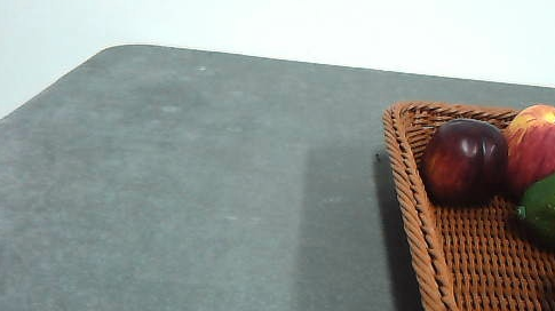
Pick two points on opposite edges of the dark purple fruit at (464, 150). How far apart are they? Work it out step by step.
Actual size ≈ 6.4 cm
Endpoints: (464, 119), (464, 205)
Size in the image = 205 − 119 = 86 px
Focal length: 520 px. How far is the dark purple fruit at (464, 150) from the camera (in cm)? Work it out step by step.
Distance from the camera = focal length × actual size / size in the image = 520 × 6.4 / 86 = 38.7 cm
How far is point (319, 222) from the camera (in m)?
0.378
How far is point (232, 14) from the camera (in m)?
0.672
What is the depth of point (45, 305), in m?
0.282
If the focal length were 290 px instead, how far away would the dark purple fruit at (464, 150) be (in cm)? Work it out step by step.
Distance from the camera = focal length × actual size / size in the image = 290 × 6.4 / 86 = 21.6 cm
